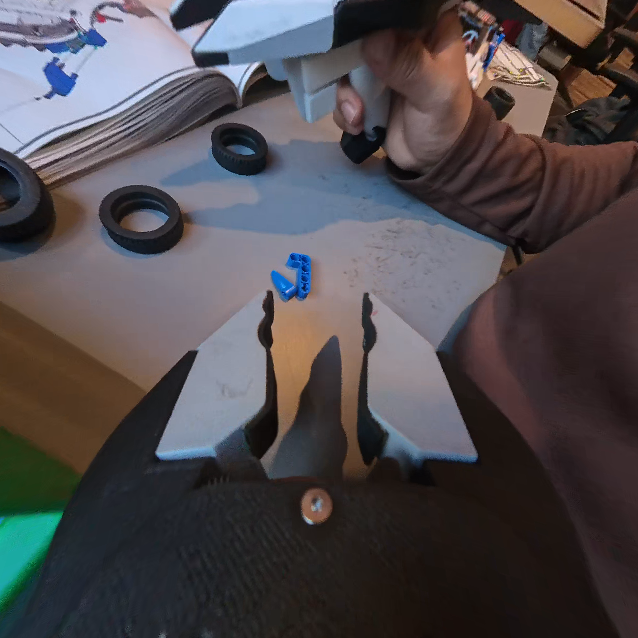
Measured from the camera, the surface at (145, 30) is 8 in away.
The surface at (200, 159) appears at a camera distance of 8 in.
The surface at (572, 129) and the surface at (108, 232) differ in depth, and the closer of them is the surface at (108, 232).
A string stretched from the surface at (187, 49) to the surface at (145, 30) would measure 1 in.
